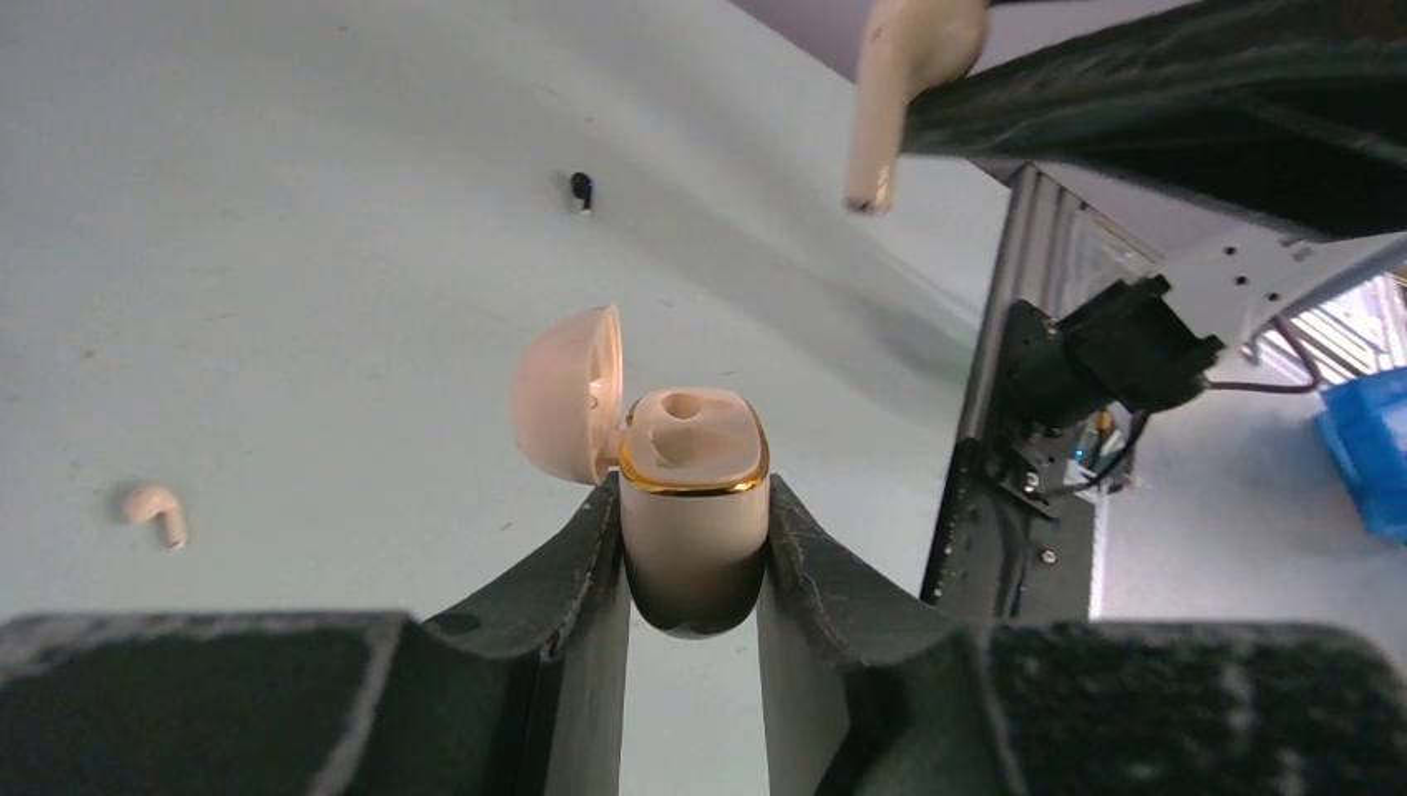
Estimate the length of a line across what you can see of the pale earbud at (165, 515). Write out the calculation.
Actual size: about 2.6 cm
Edges: (132, 494), (184, 528)
Size in the image = sqrt((184 - 132)^2 + (528 - 494)^2) = 62 px
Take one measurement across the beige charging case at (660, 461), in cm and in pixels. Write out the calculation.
Actual size: about 4.8 cm
Edges: (559, 324), (755, 589)
Size in the image = sqrt((755 - 559)^2 + (589 - 324)^2) = 330 px
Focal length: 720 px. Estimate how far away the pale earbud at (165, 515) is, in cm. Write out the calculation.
Depth = focal length * actual size / size in the image = 720 * 2.6 / 62 = 30.2 cm
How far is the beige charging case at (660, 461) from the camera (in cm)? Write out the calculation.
Depth = focal length * actual size / size in the image = 720 * 4.8 / 330 = 10.5 cm
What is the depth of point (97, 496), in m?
0.313
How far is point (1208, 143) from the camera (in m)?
0.092
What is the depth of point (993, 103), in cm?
8.6
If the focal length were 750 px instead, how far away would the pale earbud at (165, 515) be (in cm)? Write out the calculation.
Depth = focal length * actual size / size in the image = 750 * 2.6 / 62 = 31.5 cm
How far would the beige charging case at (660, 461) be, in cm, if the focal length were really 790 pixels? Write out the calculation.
Depth = focal length * actual size / size in the image = 790 * 4.8 / 330 = 11.5 cm
